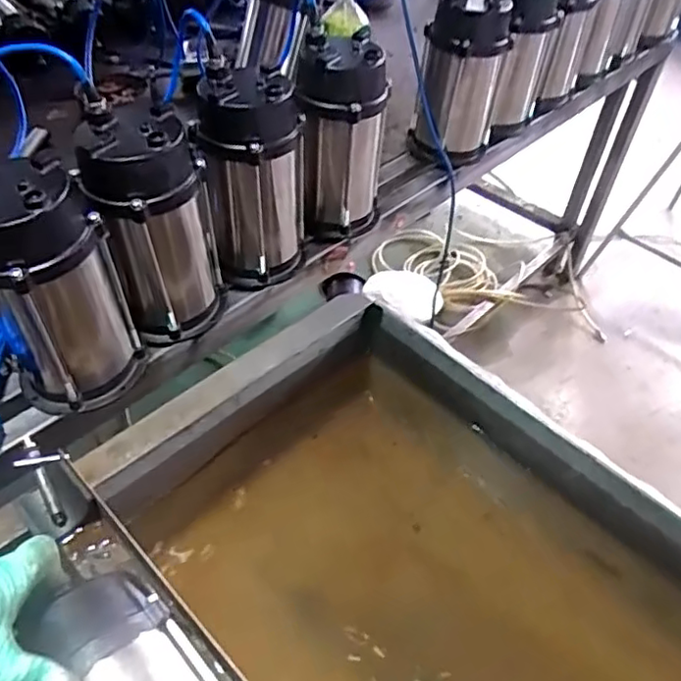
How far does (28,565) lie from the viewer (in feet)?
1.437

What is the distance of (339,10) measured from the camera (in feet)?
3.492

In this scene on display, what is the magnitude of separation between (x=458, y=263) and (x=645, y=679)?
1424mm

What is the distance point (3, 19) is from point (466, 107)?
899 millimetres

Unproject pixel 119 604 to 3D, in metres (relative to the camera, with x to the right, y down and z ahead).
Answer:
(-0.161, 0.192, 0.460)

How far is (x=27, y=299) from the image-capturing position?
577mm

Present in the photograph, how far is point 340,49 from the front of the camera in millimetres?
781

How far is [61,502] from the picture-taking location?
604 mm

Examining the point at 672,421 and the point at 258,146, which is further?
the point at 672,421

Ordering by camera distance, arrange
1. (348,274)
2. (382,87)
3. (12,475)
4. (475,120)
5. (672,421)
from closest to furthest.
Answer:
(12,475) → (382,87) → (475,120) → (672,421) → (348,274)

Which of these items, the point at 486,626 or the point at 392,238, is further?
the point at 392,238

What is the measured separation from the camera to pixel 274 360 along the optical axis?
2.528ft

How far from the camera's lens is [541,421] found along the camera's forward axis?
735 millimetres

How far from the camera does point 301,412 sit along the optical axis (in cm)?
87.8

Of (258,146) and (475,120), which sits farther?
(475,120)

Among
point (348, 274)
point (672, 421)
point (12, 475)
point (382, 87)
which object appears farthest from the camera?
point (348, 274)

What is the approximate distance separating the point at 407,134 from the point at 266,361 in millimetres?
541

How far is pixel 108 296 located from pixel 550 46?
0.844m

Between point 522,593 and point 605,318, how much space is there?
4.342 feet

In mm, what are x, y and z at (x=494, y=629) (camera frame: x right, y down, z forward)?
(178, 336, 736)

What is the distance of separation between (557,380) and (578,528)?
3.269 feet

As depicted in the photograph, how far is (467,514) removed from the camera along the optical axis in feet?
2.675

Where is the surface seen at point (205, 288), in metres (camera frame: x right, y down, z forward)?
(-0.173, -0.067, 0.813)
